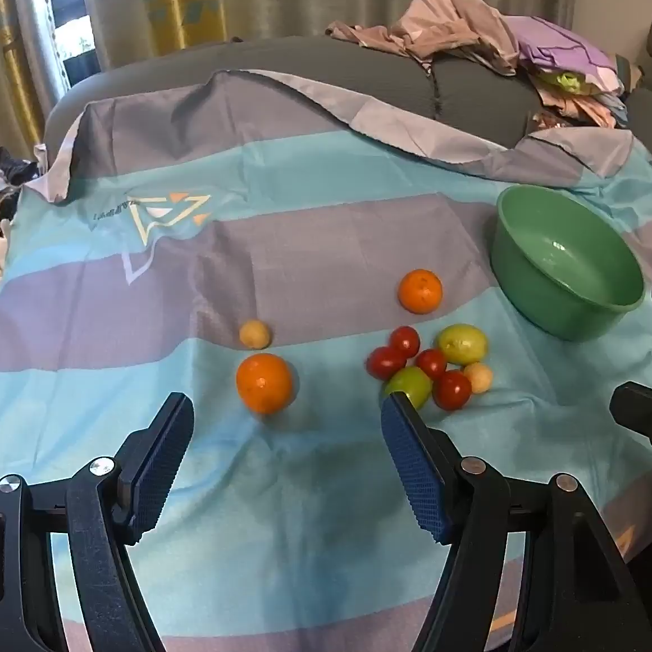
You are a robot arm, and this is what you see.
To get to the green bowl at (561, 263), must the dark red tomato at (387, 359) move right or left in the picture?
Right
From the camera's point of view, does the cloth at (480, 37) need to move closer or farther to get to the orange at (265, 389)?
Closer
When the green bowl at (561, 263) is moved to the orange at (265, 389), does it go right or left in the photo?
Left
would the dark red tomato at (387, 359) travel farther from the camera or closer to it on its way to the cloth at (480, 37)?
Farther
